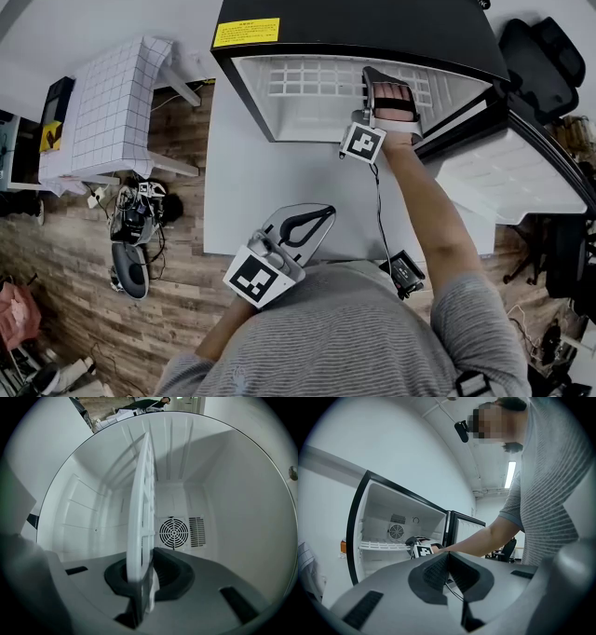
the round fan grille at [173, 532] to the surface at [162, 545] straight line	1.9 inches
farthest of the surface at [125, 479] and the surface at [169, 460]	the surface at [125, 479]
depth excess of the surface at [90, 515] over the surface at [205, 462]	1.4 inches
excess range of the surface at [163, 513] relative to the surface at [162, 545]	1.2 inches
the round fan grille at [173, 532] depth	7.5 inches
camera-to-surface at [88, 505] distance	6.7 inches
